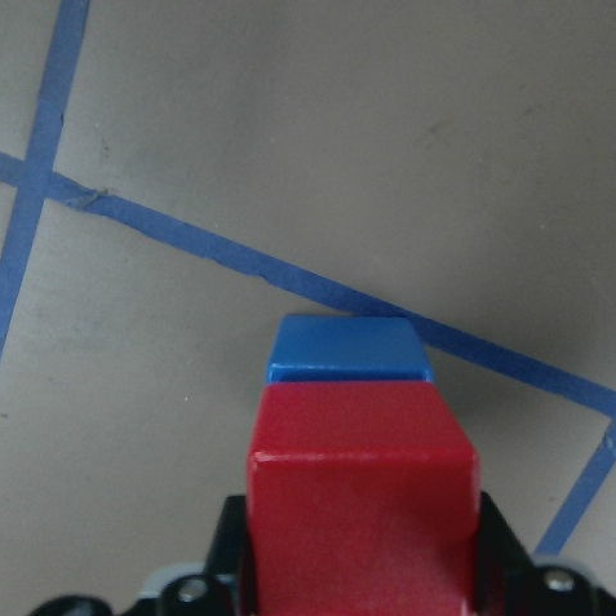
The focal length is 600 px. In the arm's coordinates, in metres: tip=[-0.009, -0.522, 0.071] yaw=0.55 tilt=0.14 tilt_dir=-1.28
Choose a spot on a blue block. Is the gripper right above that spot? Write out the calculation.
Blue block: pixel (346, 353)
Going straight down, the gripper lands at: (356, 530)
Error right in the image ≈ -0.002 m
Error up in the image ≈ 0.040 m
Image right, in the arm's axes = (cos(yaw), sin(yaw)) = (cos(0.55), sin(0.55)) = (0.853, 0.523)
Image up, in the arm's axes = (-sin(yaw), cos(yaw)) = (-0.523, 0.853)
Move = error right × image right + error up × image up = -0.002 × (0.853, 0.523) + 0.040 × (-0.523, 0.853) = (-0.023, 0.033) m
Target = tip + move = (-0.009, -0.522) + (-0.023, 0.033) = (-0.032, -0.489) m
Distance to move = √((-0.023)² + 0.033²) = 0.040 m
Lined up (within 0.02 m)? 0.040 ≥ 0.02, so no
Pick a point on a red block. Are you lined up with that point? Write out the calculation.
Red block: pixel (360, 497)
Going straight down, the gripper lands at: (356, 530)
Error right in the image ≈ 0.000 m
Error up in the image ≈ 0.026 m
Image right, in the arm's axes = (cos(yaw), sin(yaw)) = (cos(0.55), sin(0.55)) = (0.853, 0.523)
Image up, in the arm's axes = (-sin(yaw), cos(yaw)) = (-0.523, 0.853)
Move = error right × image right + error up × image up = 0.000 × (0.853, 0.523) + 0.026 × (-0.523, 0.853) = (-0.014, 0.022) m
Target = tip + move = (-0.009, -0.522) + (-0.014, 0.022) = (-0.023, -0.500) m
Distance to move = √((-0.014)² + 0.022²) = 0.026 m
Lined up (within 0.02 m)? 0.026 ≥ 0.02, so no
